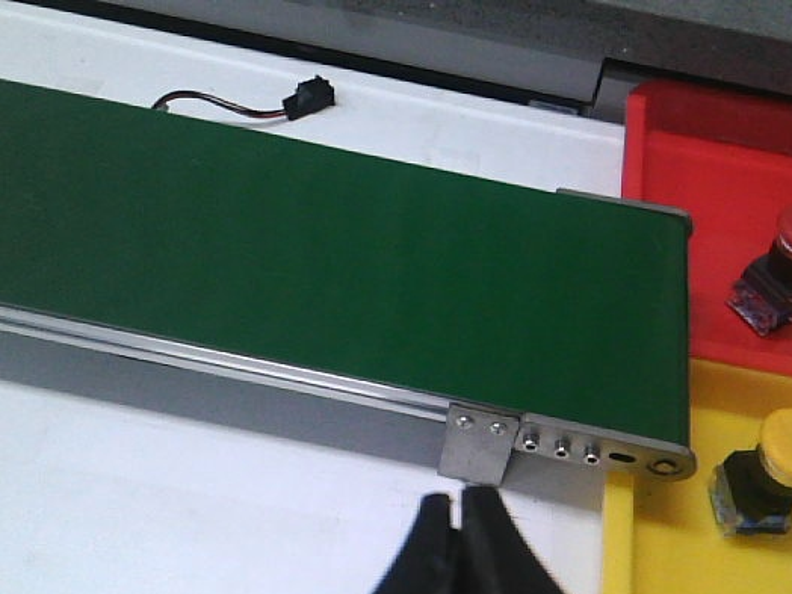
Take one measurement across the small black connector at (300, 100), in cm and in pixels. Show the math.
Physical size ~ 3.8 cm
Edges: (284, 107), (332, 88)
Size in the image = sqrt((332 - 284)**2 + (107 - 88)**2) = 52 px
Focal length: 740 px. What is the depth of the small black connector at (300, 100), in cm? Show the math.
Depth = focal length * physical size / size in the image = 740 * 3.8 / 52 = 54.1 cm
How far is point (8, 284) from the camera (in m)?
0.346
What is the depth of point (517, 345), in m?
0.355
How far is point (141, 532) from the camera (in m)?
0.356
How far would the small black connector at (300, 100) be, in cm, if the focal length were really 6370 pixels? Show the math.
Depth = focal length * physical size / size in the image = 6370 * 3.8 / 52 = 465.5 cm
